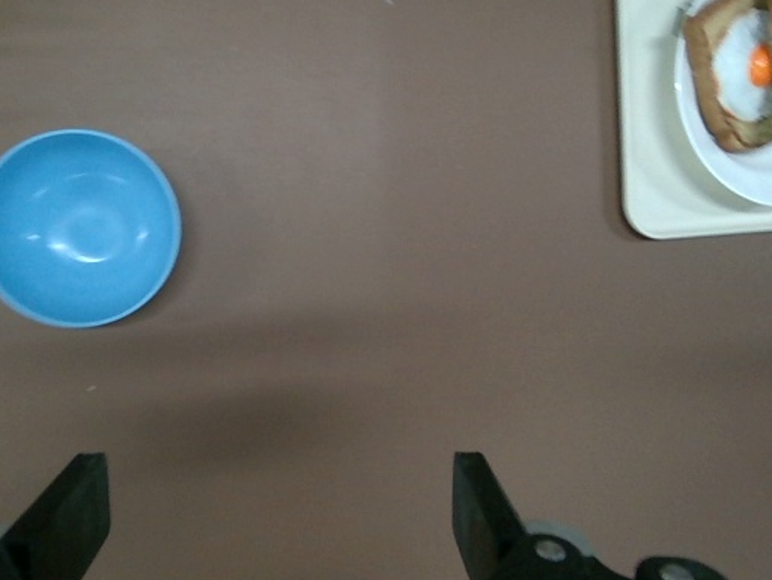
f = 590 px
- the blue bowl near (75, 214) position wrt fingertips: 6.7 inches left, 2.4 inches up, 10.8 inches forward
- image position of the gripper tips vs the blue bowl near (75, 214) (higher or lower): lower
